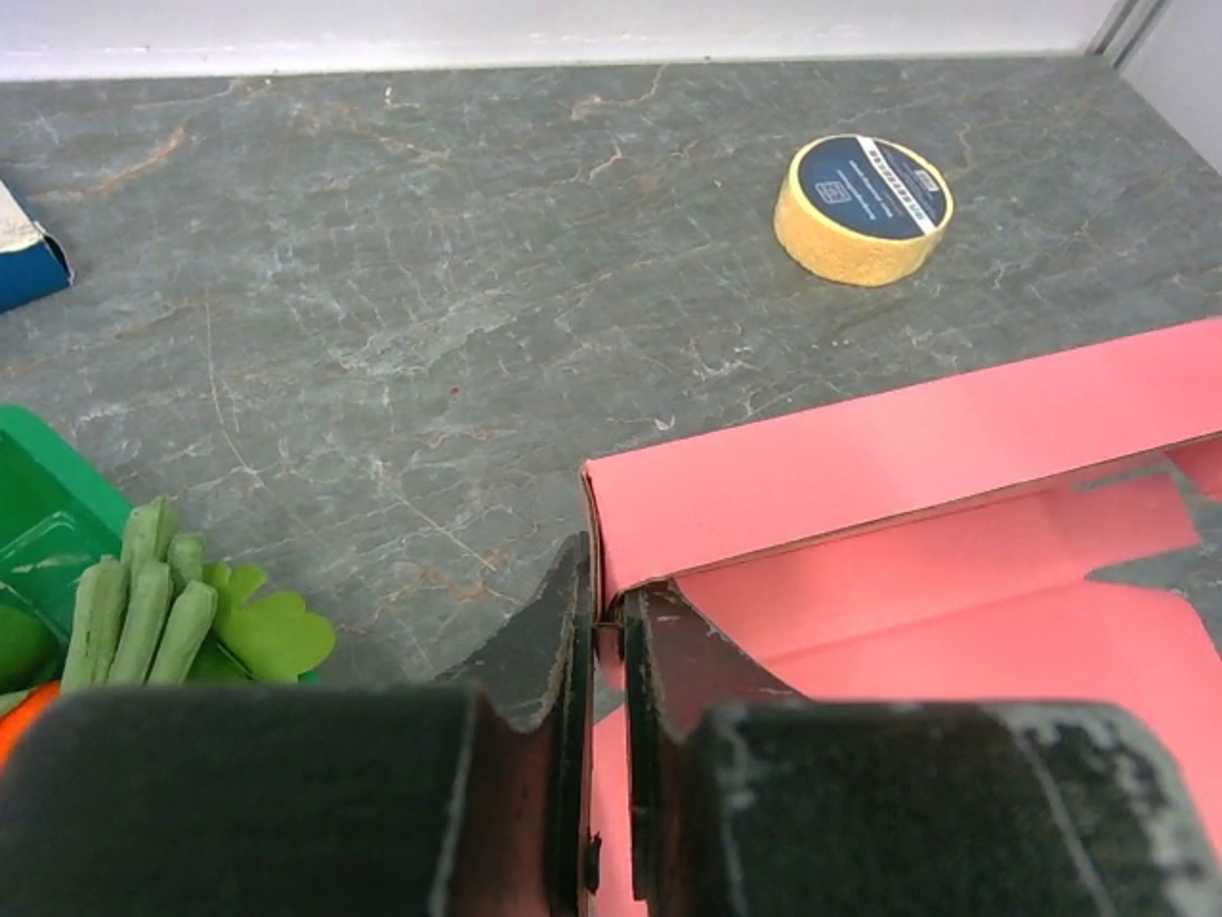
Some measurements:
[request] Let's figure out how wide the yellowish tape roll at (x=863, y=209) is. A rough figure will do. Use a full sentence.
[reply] In reality, the yellowish tape roll at (x=863, y=209) is 10 centimeters wide.
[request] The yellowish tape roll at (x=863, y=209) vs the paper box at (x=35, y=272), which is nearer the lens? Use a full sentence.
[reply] Of the paper box at (x=35, y=272) and the yellowish tape roll at (x=863, y=209), the one nearer the lens is the paper box.
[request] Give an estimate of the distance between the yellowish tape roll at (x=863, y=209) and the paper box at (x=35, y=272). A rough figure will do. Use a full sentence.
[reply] As the crow flies, the yellowish tape roll at (x=863, y=209) to the paper box at (x=35, y=272) is 45 centimeters.
